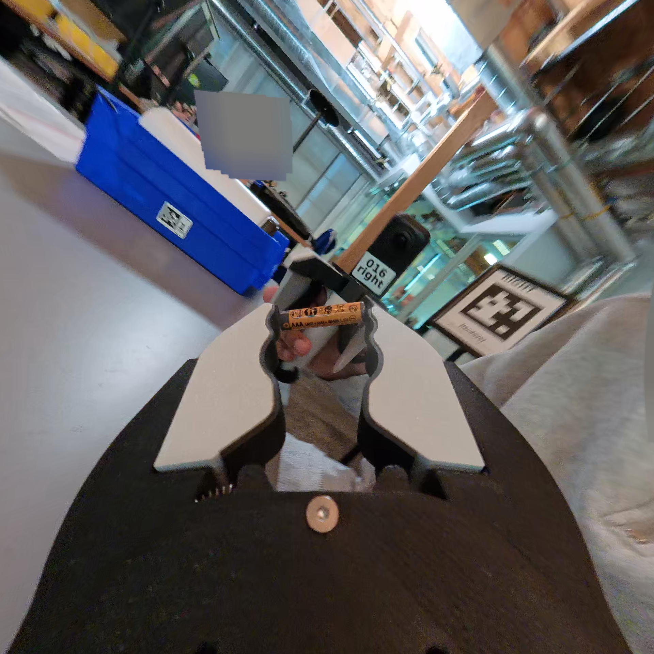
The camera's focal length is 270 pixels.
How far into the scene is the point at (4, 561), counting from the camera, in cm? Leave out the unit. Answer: 9.1
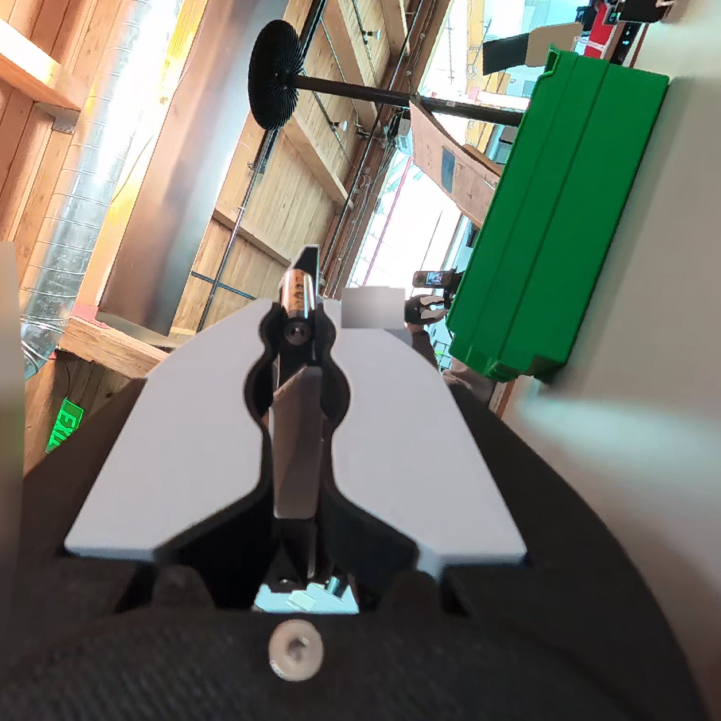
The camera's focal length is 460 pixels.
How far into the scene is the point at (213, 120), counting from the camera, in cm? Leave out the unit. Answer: 252.5
